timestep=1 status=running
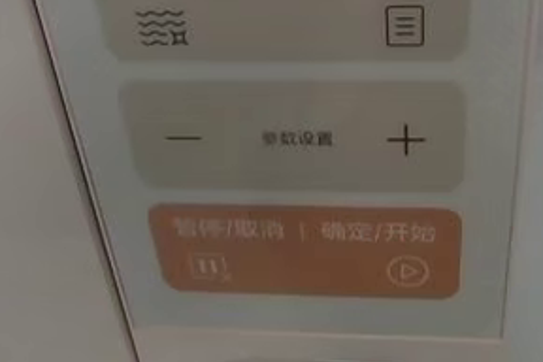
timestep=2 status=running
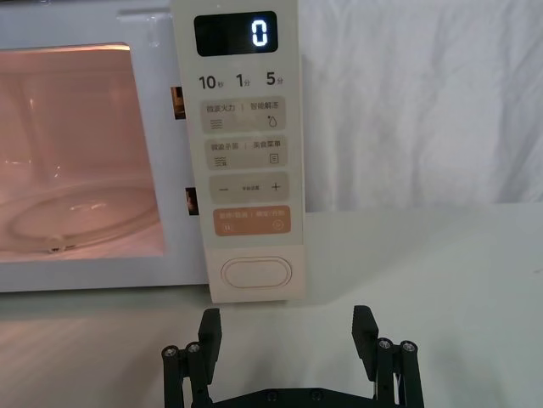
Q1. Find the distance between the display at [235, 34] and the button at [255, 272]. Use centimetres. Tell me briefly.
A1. 17.3 cm or so.

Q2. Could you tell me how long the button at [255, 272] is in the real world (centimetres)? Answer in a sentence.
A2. It's 5.6 cm long.

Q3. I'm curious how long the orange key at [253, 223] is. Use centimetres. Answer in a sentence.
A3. It's 5.8 cm long.

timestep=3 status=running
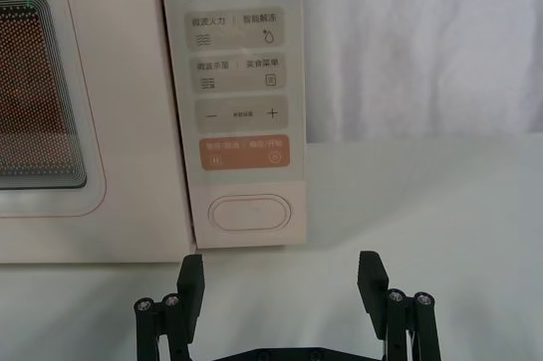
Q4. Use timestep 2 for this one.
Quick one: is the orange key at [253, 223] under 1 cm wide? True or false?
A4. False.

